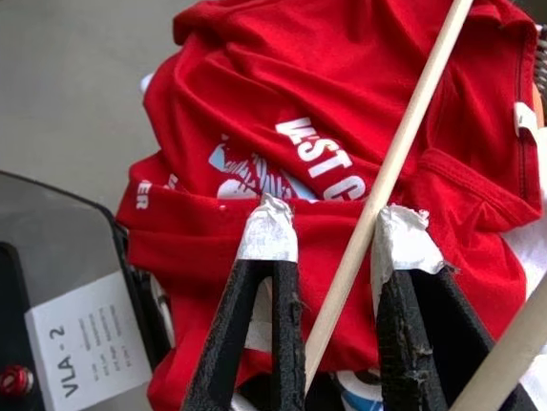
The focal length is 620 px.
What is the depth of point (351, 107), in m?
0.434
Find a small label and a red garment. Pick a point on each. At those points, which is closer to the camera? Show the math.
Small label: pixel (91, 361), depth ≈ 52.5 cm
Red garment: pixel (277, 96), depth ≈ 41.5 cm
Compare the depths: 41.5 < 52.5
Closer: red garment
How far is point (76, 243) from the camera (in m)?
0.564
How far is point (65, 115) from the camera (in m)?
0.931
